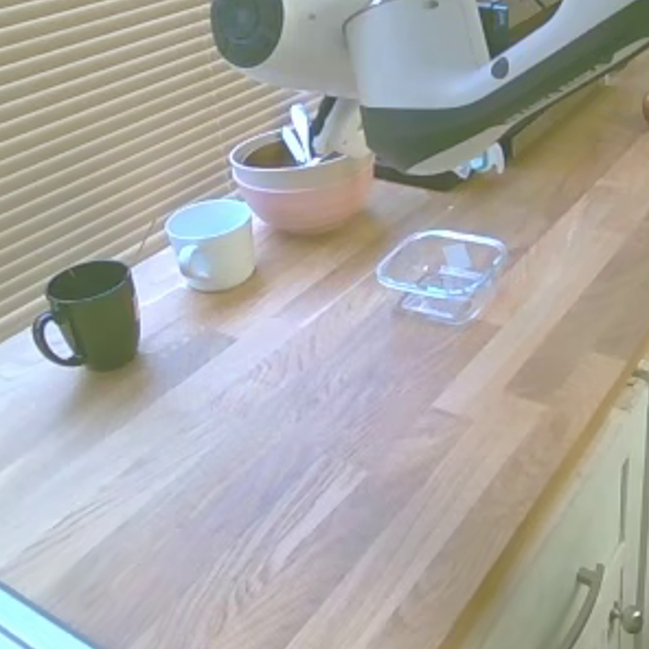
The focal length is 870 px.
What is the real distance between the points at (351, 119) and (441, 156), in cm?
19.8
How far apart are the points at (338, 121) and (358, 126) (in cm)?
3.3
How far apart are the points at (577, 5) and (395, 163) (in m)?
0.18
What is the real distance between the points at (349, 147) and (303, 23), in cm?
22.9
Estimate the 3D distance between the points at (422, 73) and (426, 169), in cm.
7.0
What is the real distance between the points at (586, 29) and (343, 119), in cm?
31.8
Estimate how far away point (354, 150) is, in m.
0.81
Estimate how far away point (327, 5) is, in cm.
57.6
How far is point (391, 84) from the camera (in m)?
0.58
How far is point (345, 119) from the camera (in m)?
0.76
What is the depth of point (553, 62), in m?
0.51
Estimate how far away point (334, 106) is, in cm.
75.6
